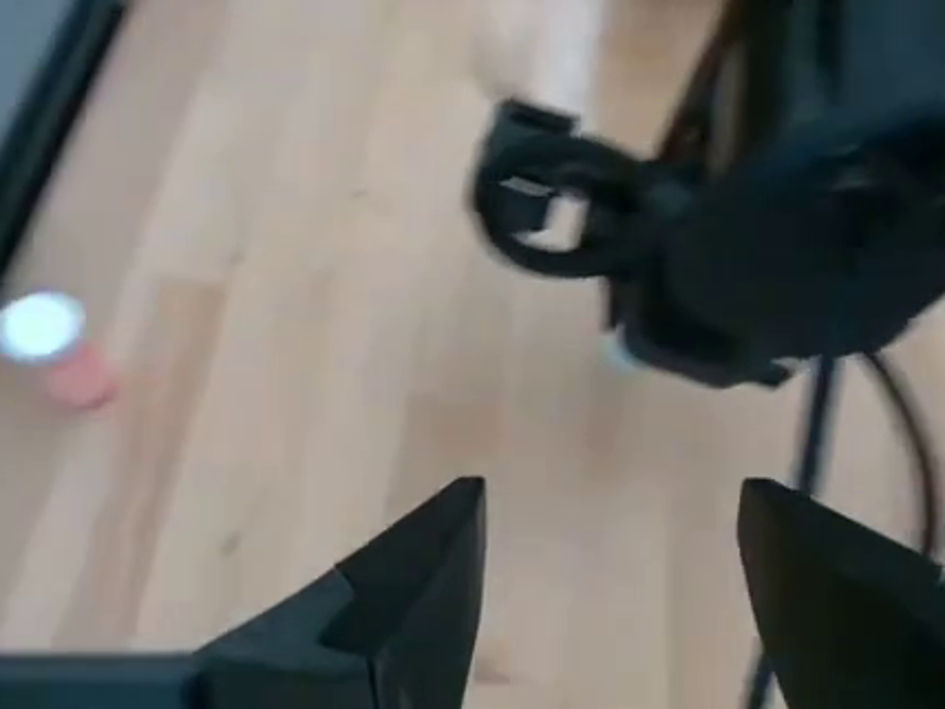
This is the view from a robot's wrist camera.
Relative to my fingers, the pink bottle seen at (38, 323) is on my left.
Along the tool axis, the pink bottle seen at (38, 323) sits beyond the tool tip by 16.3cm.
